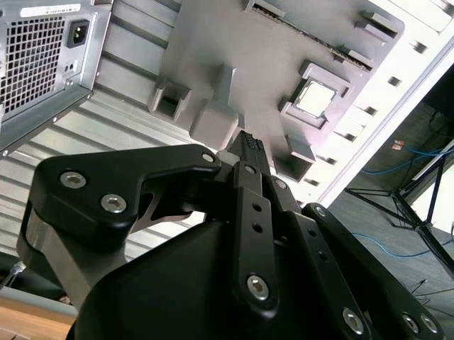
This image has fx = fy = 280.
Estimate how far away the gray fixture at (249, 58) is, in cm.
31.4
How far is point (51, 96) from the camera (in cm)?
27.3
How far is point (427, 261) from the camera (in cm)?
170.4
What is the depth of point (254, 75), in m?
0.315
